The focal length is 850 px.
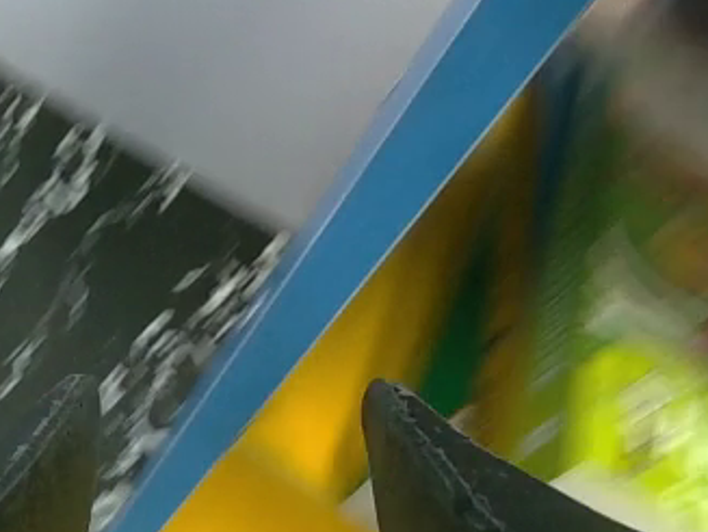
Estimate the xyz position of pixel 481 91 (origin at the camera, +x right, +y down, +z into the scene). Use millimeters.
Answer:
(17, -23, 116)

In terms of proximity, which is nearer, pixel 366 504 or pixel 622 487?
pixel 622 487

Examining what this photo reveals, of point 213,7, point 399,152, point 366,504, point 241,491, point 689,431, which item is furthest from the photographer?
point 213,7

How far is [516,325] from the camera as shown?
0.18 meters

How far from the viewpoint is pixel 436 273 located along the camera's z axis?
0.24 metres

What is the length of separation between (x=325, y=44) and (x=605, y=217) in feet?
1.20

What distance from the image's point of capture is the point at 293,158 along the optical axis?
57.9 cm

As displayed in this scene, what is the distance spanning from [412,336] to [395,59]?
0.32m

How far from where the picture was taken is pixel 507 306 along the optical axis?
196mm

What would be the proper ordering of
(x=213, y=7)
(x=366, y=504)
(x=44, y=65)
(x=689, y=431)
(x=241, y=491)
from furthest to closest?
(x=44, y=65) → (x=213, y=7) → (x=241, y=491) → (x=366, y=504) → (x=689, y=431)

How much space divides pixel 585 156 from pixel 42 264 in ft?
1.31

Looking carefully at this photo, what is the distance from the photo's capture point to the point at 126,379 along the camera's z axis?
493 millimetres

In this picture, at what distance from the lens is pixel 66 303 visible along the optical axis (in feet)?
1.65

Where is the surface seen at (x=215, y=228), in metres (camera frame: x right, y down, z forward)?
(-0.099, -0.027, 0.595)

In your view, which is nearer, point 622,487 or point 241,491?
point 622,487

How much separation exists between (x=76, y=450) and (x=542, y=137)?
16.0 centimetres

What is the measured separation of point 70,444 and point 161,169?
19.88 inches

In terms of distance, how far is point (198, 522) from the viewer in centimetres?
31.1

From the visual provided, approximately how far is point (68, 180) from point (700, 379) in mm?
482

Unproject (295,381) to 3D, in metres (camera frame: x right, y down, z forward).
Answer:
(-0.014, 0.027, 0.198)

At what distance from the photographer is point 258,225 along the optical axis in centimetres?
61.5

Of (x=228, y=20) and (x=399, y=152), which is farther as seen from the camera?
(x=228, y=20)

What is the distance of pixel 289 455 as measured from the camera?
7.52 inches
